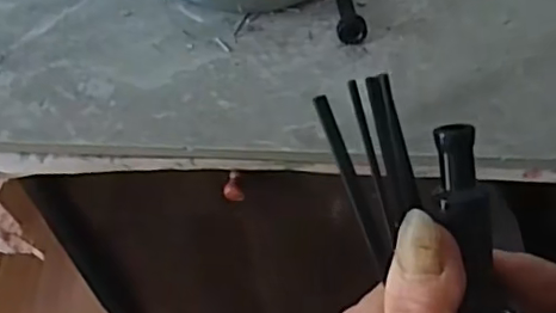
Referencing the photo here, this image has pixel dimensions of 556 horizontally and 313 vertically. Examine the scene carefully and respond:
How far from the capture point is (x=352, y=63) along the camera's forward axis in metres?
0.40

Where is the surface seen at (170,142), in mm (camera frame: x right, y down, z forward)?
(-60, -8, 379)

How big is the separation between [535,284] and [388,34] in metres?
0.22

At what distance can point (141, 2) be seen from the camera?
44.8 cm

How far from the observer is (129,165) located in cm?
39.0

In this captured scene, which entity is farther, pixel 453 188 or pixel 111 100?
pixel 111 100

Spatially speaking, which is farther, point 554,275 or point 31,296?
point 31,296

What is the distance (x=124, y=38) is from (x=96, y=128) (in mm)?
71

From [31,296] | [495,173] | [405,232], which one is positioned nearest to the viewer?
[405,232]

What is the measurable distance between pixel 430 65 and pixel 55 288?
0.95 meters

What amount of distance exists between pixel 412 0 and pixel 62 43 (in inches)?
8.90

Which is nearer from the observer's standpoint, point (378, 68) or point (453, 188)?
point (453, 188)

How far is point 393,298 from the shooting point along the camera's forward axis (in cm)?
22.4

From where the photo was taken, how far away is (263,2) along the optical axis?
43.8cm

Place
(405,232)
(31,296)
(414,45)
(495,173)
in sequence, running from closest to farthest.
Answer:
1. (405,232)
2. (495,173)
3. (414,45)
4. (31,296)

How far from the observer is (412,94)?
39.1 cm

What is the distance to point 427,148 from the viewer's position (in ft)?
1.23

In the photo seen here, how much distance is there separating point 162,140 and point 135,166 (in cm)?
2.6

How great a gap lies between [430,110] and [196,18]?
16.1cm

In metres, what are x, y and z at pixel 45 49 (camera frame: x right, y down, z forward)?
(-0.147, -0.068, 0.431)

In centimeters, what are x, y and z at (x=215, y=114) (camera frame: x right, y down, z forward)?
(-3.6, -2.4, 38.8)

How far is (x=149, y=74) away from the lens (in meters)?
0.41

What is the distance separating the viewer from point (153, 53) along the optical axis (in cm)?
42.1
